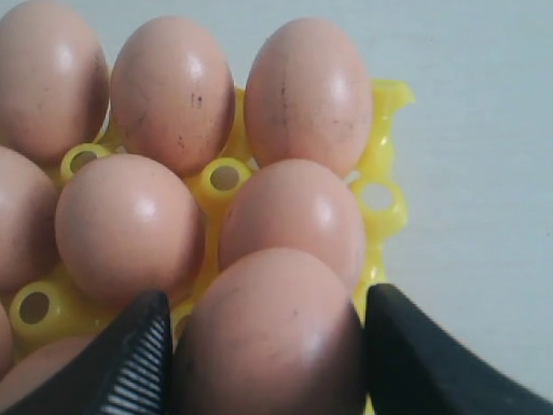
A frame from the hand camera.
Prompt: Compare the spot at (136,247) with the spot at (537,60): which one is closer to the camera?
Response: spot at (136,247)

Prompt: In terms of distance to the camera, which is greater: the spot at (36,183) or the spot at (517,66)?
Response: spot at (517,66)

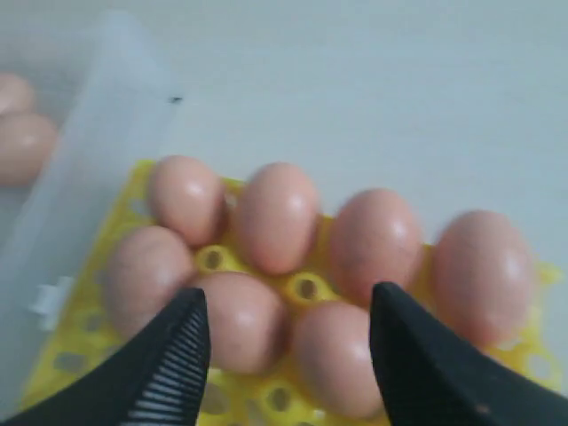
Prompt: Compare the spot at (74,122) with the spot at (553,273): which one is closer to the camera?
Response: spot at (553,273)

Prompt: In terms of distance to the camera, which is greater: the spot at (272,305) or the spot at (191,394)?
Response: spot at (272,305)

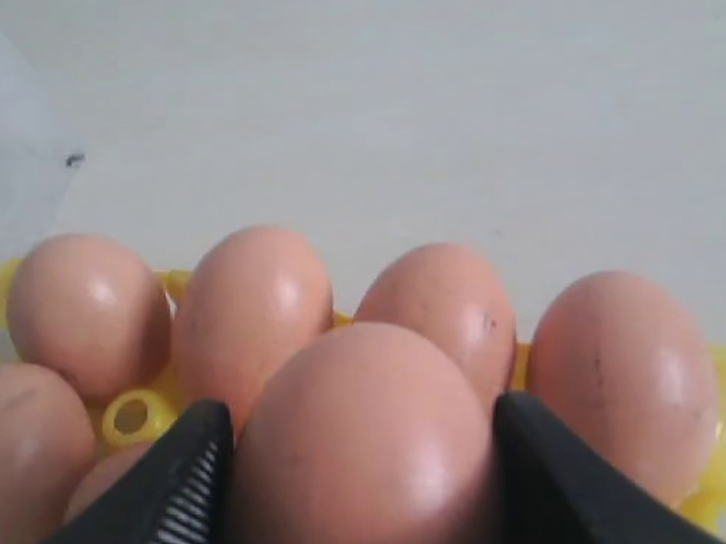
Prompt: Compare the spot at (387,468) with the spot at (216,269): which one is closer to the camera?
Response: spot at (387,468)

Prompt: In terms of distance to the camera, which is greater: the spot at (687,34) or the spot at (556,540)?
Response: spot at (687,34)

